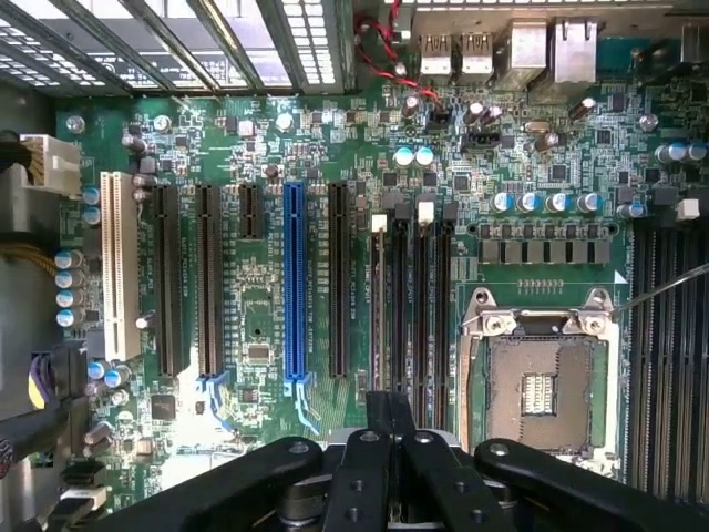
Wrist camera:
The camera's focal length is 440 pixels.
Point [48, 358] appears at a camera distance of 184 mm.
Point [579, 379] appears at a camera distance of 206 mm.
Point [566, 139] appears at a camera distance of 202 mm.
Point [478, 39] appears at a camera distance of 183 mm.
Point [188, 62] appears at a camera distance of 172 mm.
Point [524, 142] appears at a camera distance of 202 mm.
The distance separating point [48, 358] and point [264, 133] is roughly 137 mm.
